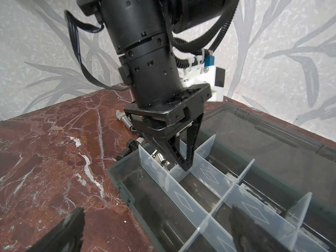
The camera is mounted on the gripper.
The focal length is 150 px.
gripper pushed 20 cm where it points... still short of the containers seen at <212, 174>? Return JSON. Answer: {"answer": false}
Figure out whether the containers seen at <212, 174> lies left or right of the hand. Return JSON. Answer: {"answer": "right"}
